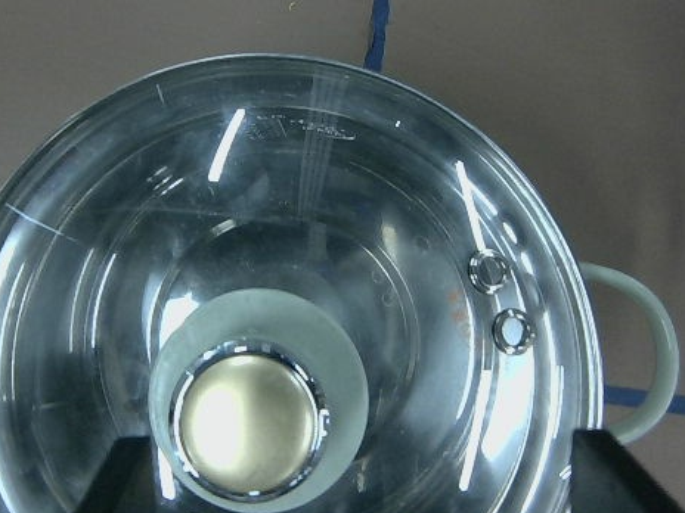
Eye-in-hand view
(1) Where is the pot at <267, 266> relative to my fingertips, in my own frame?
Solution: 3.1 cm to the left, then 0.5 cm up, then 18.2 cm forward
